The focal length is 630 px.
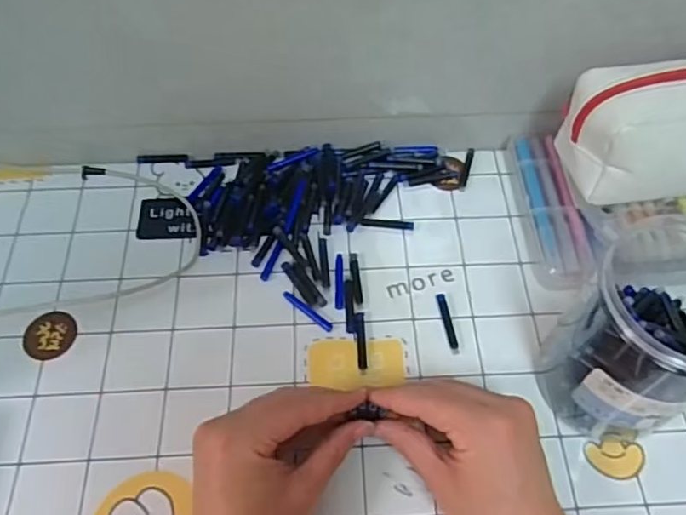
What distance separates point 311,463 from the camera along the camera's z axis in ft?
1.322

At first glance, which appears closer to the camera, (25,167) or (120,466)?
(120,466)

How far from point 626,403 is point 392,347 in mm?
175

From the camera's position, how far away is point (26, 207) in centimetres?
57.5

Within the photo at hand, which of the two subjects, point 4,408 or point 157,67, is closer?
point 4,408

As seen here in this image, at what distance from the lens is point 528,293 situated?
525 mm

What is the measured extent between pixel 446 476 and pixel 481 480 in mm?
31

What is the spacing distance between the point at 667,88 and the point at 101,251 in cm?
47.0

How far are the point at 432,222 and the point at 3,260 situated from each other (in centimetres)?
37.2

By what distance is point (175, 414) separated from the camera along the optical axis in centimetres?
47.1

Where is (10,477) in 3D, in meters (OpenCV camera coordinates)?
(-0.231, 0.152, 0.450)

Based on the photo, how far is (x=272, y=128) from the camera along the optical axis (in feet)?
1.936

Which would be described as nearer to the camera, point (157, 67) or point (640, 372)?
point (640, 372)

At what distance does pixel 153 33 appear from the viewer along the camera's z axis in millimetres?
515

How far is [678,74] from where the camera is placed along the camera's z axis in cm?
45.5

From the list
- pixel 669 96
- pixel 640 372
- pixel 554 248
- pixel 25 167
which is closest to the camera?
pixel 640 372

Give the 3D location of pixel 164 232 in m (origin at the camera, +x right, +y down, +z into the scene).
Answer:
(-0.157, -0.022, 0.557)

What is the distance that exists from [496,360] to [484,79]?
241 mm

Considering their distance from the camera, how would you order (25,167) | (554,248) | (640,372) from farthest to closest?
1. (25,167)
2. (554,248)
3. (640,372)

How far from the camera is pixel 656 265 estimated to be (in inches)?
20.03

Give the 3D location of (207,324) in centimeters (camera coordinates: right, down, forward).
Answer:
(-10.9, 5.4, 50.9)

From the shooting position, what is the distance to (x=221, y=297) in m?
0.521

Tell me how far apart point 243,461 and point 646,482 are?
287 mm
